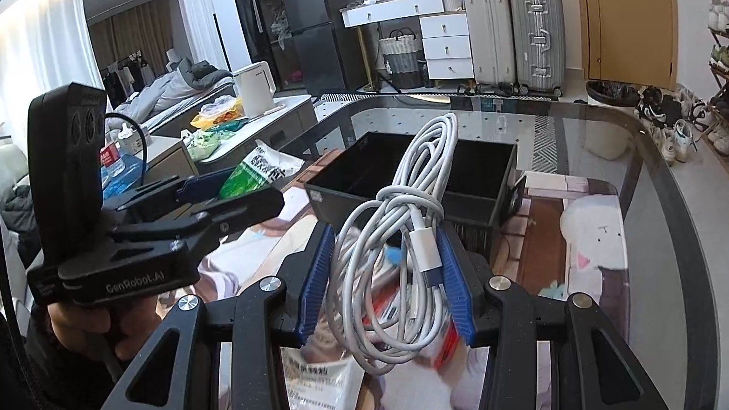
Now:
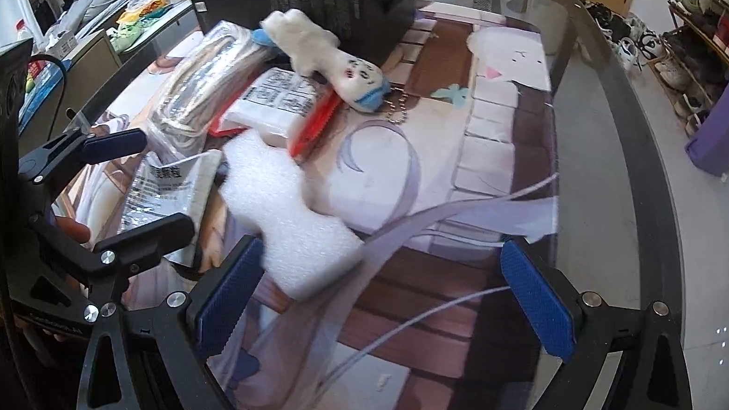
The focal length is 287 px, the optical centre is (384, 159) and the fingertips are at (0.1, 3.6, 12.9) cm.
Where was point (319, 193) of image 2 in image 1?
[455, 391]
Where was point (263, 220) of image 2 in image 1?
out of view
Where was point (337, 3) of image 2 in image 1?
[466, 234]
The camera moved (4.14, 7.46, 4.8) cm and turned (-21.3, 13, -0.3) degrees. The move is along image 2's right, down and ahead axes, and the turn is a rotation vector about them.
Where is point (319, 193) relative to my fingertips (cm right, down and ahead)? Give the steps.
In image 1: (455, 391)
Lens distortion: too large to triangulate
Depth ≈ 14.4 cm
Right of the camera = (x - centre x) · depth / focal length = (319 - 384) · 14.4 / 287 = -3.3 cm
Down from the camera = (y - centre y) · depth / focal length = (193 - 159) · 14.4 / 287 = 1.7 cm
Offset = (right, down, depth) - fingertips = (-3.3, 1.7, 14.4) - (0.1, 3.6, 12.9) = (-3.4, -1.9, 1.5) cm
Would closing now pinch that exact spot? no
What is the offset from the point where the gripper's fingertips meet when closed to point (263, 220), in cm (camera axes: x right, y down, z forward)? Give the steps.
In image 1: out of view, so can't triangulate
Depth ≈ 11.2 cm
Right of the camera ≈ -5.1 cm
Down from the camera ≈ 2.6 cm
Offset = (right, down, depth) - fingertips = (-5.1, 2.6, 11.2) - (0.1, 3.6, 12.9) = (-5.2, -1.0, -1.7) cm
Would closing now pinch that exact spot? no
